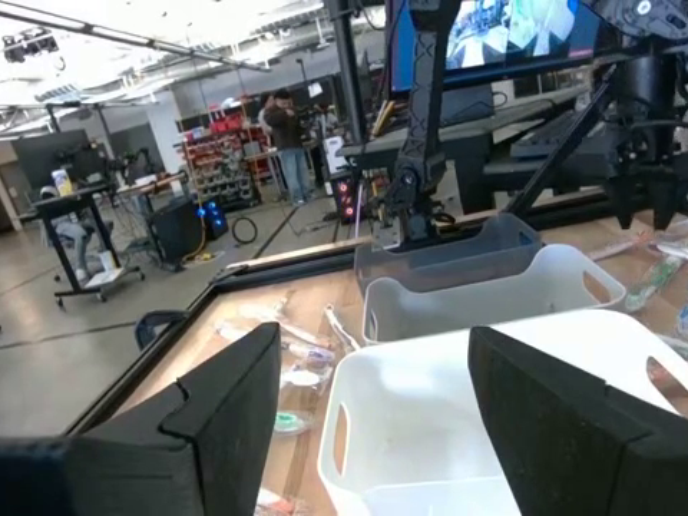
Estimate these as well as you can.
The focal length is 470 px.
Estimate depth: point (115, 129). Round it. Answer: 4.61 m
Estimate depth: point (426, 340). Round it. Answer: 0.32 m
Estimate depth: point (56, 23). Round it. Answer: 3.83 m
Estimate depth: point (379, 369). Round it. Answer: 0.33 m
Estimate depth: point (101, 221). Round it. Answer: 3.55 m
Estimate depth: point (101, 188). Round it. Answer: 3.55 m
